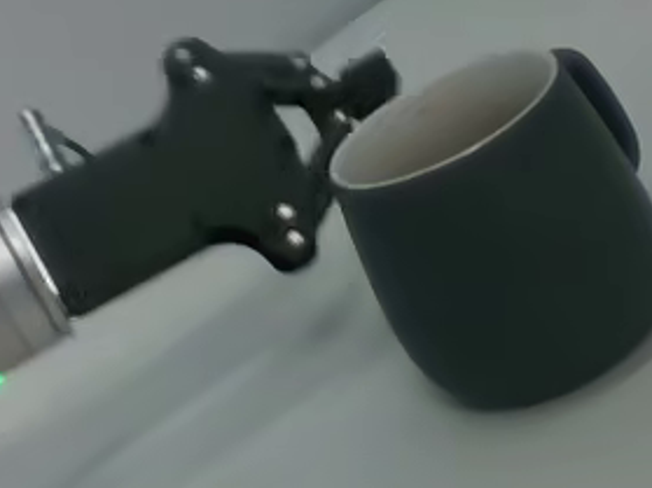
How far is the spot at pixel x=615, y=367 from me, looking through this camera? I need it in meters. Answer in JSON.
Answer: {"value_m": 0.437}
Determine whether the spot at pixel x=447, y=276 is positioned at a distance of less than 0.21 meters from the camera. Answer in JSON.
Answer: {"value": false}
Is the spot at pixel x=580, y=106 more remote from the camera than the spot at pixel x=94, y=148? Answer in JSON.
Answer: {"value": false}
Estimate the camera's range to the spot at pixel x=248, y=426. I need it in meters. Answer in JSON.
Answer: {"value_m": 0.526}
